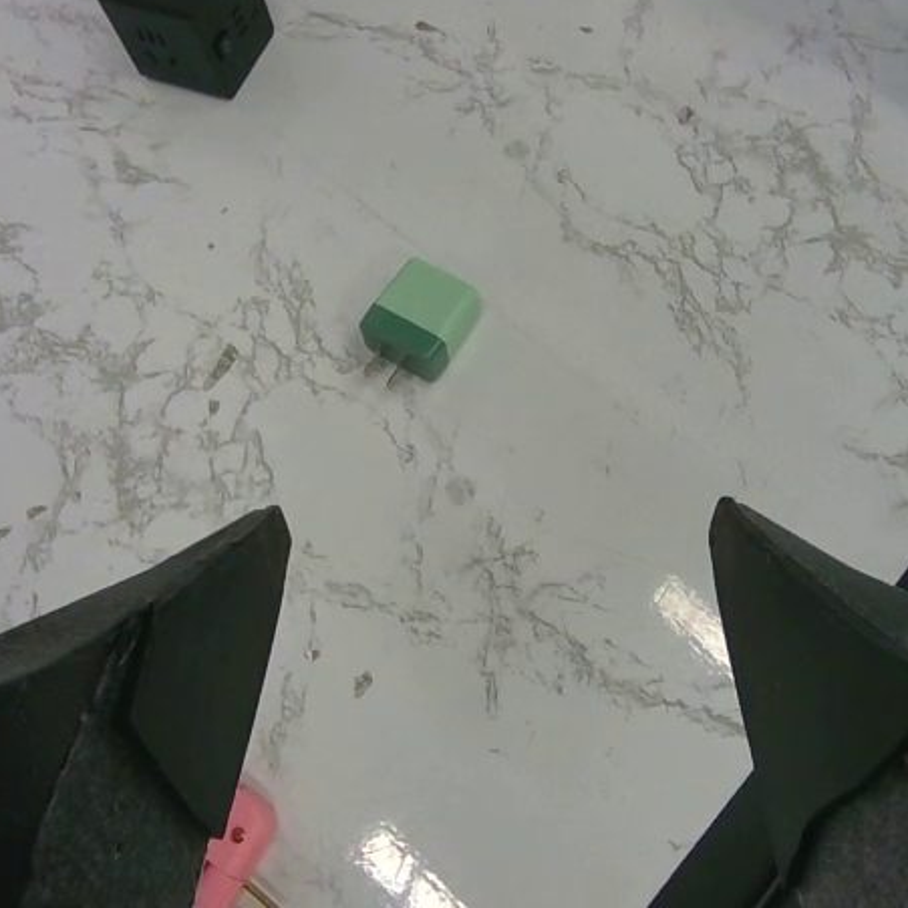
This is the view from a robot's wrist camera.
> Which half of the picture (right or left) would you mask so that the black cube socket located at (182, 3) stays visible?
right
> If every pixel's y were replaced by height minus y, which side would the black cube socket located at (182, 3) land on, left or right?
left
> Would a line sliding down from the top of the photo reach the small green adapter located at (423, 315) before the black cube socket located at (182, 3)?
no
